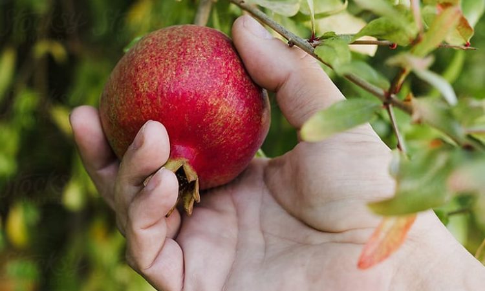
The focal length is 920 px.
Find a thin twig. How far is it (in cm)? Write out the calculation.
Position in the image: (391, 43)
Edge pixels: (350, 43), (476, 48)
Span in pixels = sqrt((476 - 350)**2 + (48 - 43)**2) = 126 px
Real span ~ 5.5 cm
Distance from the camera = focal length * real span / span in pixels = 920 * 5.5 / 126 = 40.2 cm
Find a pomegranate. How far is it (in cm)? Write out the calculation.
Position in the image: (187, 105)
Edge pixels: (130, 48), (247, 165)
Span in pixels = sqrt((247 - 130)**2 + (165 - 48)**2) = 165 px
Real span ~ 7.8 cm
Distance from the camera = focal length * real span / span in pixels = 920 * 7.8 / 165 = 43.5 cm
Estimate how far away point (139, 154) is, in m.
0.424
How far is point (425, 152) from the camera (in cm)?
31.5
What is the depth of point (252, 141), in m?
0.451
